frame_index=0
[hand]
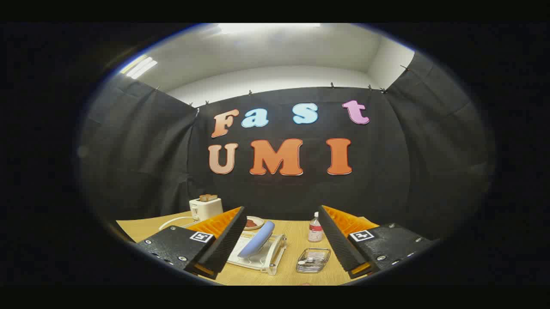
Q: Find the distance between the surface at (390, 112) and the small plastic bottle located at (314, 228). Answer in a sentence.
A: The surface at (390, 112) and the small plastic bottle located at (314, 228) are 1032 millimetres apart.
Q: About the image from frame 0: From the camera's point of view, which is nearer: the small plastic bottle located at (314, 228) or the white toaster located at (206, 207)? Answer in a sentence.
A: Between the small plastic bottle located at (314, 228) and the white toaster located at (206, 207), the one closer to the camera is the small plastic bottle.
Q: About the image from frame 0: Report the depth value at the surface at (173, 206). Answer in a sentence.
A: Measured from the camera, the surface at (173, 206) is 888 millimetres away.
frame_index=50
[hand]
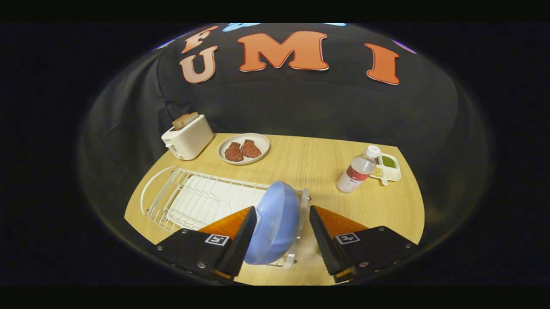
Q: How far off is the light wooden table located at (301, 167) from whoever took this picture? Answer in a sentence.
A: From the viewpoint of this photo, the light wooden table located at (301, 167) is 446 millimetres away.
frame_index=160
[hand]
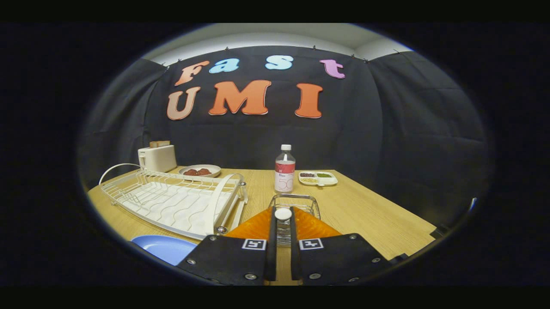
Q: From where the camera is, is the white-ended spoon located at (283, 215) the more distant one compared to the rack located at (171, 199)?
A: no
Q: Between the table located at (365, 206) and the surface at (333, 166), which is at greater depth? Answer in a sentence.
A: As for the table located at (365, 206) and the surface at (333, 166), the farther away is the surface at (333, 166).
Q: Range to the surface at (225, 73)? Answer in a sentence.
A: Seen from the camera, the surface at (225, 73) lies at a depth of 634 millimetres.
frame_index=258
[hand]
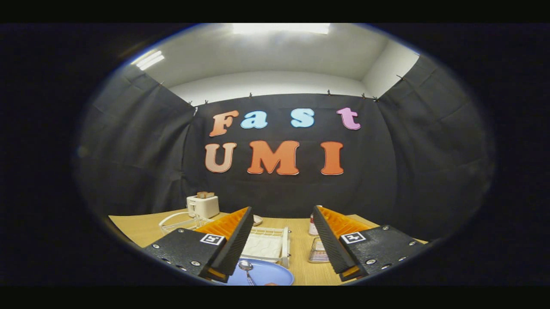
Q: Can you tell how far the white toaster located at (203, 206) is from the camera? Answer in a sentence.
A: In this image, the depth of the white toaster located at (203, 206) is roughly 620 millimetres.
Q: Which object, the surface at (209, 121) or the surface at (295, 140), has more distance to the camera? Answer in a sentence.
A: In this photo, of the surface at (209, 121) and the surface at (295, 140), the more distant one is the surface at (209, 121).
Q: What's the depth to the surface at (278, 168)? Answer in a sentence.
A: The depth at the surface at (278, 168) is 905 millimetres.
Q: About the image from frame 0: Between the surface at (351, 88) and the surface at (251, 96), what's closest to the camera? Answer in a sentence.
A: Comparing the surface at (351, 88) with the surface at (251, 96), the nearer to the camera is the surface at (351, 88).
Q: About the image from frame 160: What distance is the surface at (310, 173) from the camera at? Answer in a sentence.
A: The depth of the surface at (310, 173) is 639 millimetres.
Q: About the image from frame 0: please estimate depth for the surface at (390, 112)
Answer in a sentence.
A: The camera is separated from the surface at (390, 112) by 739 millimetres.
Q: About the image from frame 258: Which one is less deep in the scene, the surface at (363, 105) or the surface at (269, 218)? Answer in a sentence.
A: In the depth comparison of the surface at (363, 105) and the surface at (269, 218), the closer one is the surface at (269, 218).
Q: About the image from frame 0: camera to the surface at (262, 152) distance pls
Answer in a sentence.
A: The surface at (262, 152) has a depth from the camera of 915 millimetres.
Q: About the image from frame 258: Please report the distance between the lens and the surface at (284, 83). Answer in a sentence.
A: Relative to the camera, the surface at (284, 83) sits at a depth of 1327 millimetres.
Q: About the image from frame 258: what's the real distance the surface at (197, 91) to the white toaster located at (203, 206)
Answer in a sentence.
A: The Euclidean distance from the surface at (197, 91) to the white toaster located at (203, 206) measures 1581 millimetres.
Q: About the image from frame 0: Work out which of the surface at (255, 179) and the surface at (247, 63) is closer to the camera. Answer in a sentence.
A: Of the surface at (255, 179) and the surface at (247, 63), the one in front from the camera's view is the surface at (255, 179).
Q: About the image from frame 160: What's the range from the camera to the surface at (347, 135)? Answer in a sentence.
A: The camera is separated from the surface at (347, 135) by 752 millimetres.
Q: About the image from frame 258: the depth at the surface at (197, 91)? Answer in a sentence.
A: Measured from the camera, the surface at (197, 91) is 1345 millimetres away.
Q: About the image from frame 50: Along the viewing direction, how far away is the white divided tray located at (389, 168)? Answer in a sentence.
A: The distance from the camera to the white divided tray located at (389, 168) comes out to 391 millimetres.
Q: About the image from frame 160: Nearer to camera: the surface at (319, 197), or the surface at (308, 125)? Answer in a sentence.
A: Out of the surface at (319, 197) and the surface at (308, 125), closest to the camera is the surface at (319, 197).
